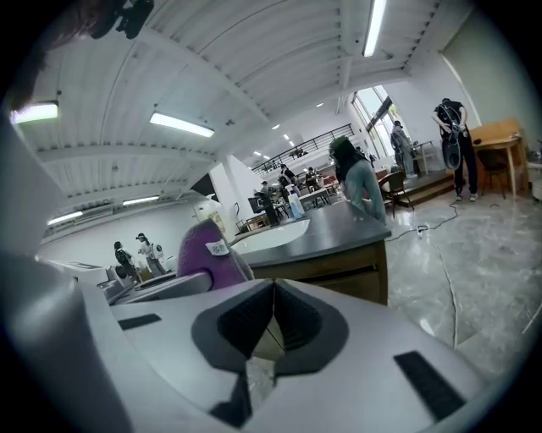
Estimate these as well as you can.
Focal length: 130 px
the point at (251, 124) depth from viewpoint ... 2.76 meters
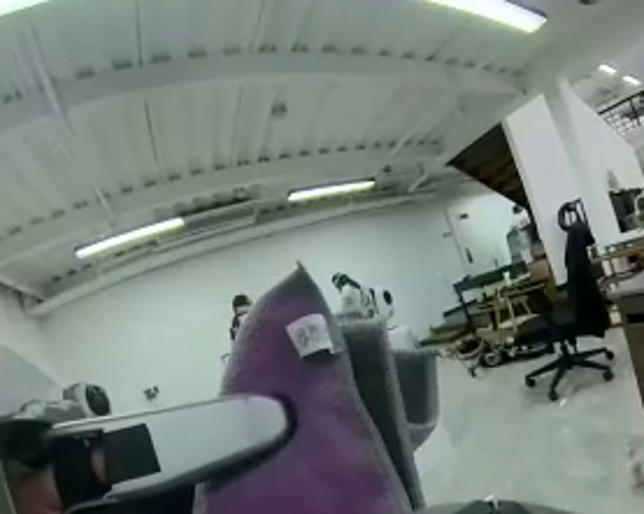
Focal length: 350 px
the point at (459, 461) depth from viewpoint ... 1.57 meters
